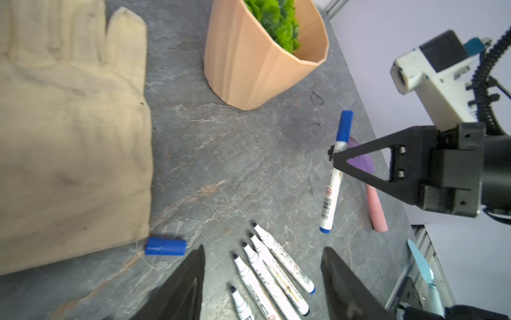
With the gripper as reference, the capped pen seen at 329,196 sits to the right.
The fingertips would draw level with the capped pen seen at 329,196 after a forward move of 0.11 m.
